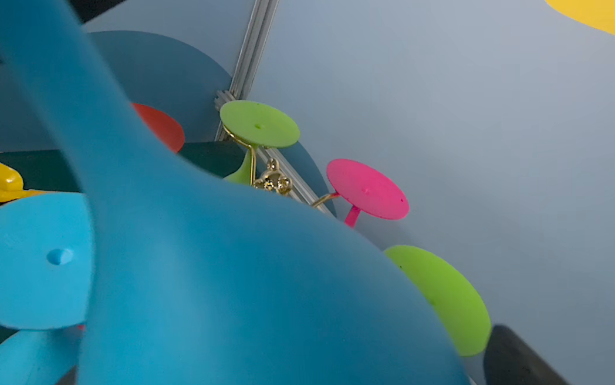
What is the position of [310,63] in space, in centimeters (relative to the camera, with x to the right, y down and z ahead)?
(0.6, -23.5, 73.2)

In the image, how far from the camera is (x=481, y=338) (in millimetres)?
251

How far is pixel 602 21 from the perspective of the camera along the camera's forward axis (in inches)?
15.89

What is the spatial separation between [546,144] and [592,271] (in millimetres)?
136

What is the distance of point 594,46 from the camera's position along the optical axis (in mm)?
414

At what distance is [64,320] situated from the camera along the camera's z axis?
0.542 ft

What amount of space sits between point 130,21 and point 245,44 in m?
0.249

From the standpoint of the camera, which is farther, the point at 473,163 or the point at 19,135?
the point at 19,135

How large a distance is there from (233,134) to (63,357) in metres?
0.189

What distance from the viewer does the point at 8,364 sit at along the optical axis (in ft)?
0.689

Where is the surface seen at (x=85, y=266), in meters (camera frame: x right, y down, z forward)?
(-0.103, 0.030, 0.188)

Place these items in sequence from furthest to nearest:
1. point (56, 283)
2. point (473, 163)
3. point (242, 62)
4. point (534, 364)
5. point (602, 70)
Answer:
point (242, 62) > point (473, 163) > point (602, 70) > point (56, 283) > point (534, 364)

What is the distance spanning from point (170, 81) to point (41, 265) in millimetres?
697

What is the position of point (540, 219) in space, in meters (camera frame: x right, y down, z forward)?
(0.274, 0.025, 0.485)

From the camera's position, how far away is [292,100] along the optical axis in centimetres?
78.5

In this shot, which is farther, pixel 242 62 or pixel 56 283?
pixel 242 62

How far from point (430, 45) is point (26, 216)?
1.696ft

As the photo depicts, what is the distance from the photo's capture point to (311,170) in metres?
0.768

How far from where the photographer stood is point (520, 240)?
506mm

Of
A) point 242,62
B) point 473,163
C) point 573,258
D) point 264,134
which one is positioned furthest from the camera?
point 242,62

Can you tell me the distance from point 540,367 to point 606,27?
45.9 centimetres

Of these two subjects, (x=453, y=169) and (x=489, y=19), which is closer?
(x=489, y=19)

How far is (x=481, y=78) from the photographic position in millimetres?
504
